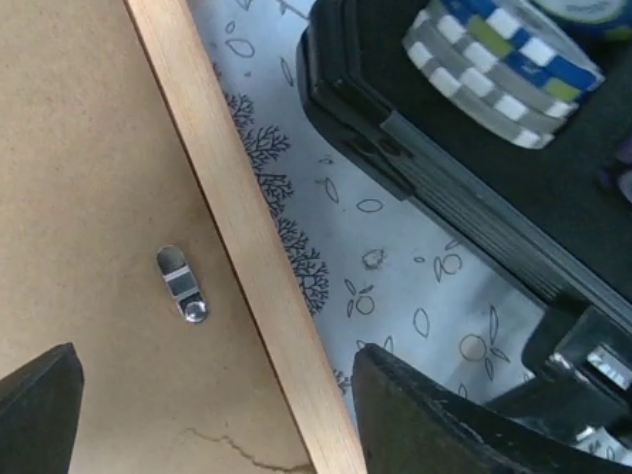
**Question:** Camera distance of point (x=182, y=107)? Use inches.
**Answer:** Approximately 6.4in.

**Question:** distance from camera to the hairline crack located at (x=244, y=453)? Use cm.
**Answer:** Approximately 18.3cm.

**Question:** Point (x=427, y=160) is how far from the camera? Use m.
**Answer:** Approximately 0.136m.

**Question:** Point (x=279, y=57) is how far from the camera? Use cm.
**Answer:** Approximately 18.3cm.

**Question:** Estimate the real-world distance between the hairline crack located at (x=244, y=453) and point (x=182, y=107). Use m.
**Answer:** Approximately 0.103m.

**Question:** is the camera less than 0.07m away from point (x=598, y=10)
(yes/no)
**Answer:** No.

